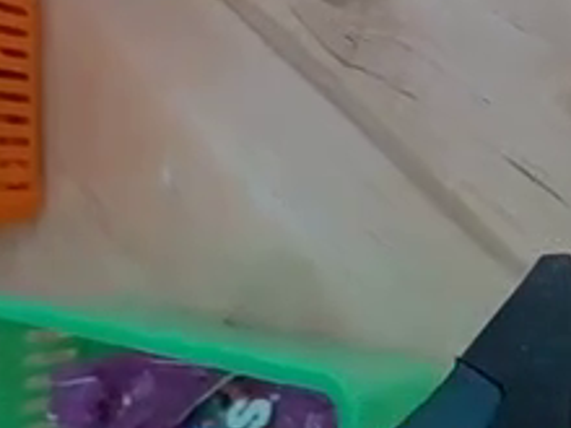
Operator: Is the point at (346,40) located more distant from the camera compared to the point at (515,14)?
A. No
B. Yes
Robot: B.
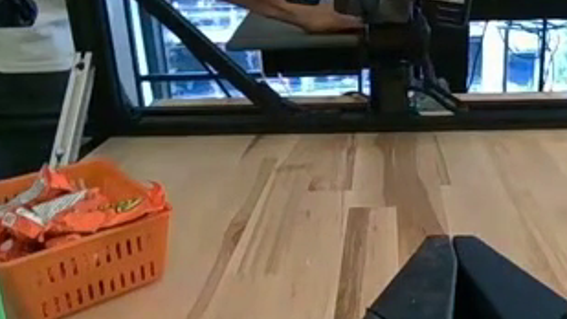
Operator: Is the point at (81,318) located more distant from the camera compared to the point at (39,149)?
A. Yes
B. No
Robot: B.
